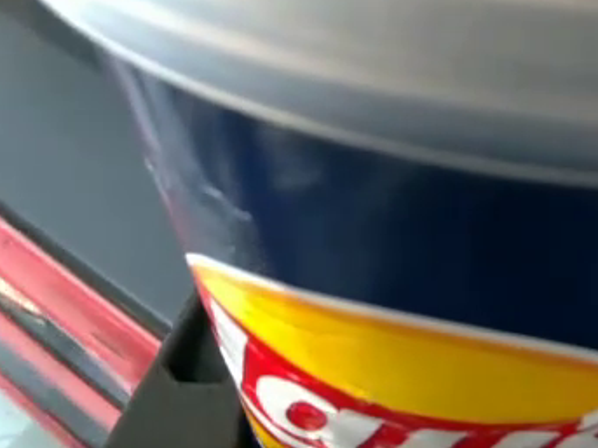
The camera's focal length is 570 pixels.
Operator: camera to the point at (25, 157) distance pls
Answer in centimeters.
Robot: 40.8 cm
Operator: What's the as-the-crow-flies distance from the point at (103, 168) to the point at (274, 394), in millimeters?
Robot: 362 mm
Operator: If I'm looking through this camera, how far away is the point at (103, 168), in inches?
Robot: 15.8 in
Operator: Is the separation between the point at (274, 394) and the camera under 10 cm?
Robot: yes
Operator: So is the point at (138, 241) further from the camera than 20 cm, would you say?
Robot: yes
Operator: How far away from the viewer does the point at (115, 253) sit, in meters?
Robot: 0.356 m
